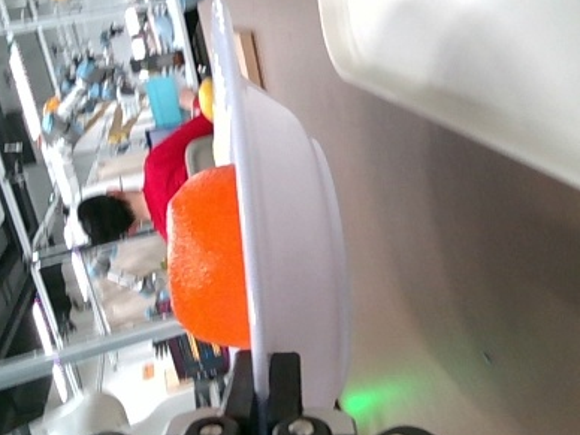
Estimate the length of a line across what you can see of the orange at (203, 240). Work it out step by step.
Real span ≈ 6.3 cm
Edges: (198, 173), (212, 344)
Span in pixels = √((212 - 198)² + (344 - 173)²) = 172 px
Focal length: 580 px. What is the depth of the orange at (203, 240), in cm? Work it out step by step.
Depth = focal length · real span / span in pixels = 580 · 6.3 / 172 = 21.2 cm
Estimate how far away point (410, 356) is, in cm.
43.0
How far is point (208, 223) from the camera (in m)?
0.207
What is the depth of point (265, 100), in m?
0.186
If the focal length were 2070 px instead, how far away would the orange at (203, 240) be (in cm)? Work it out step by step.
Depth = focal length · real span / span in pixels = 2070 · 6.3 / 172 = 75.8 cm
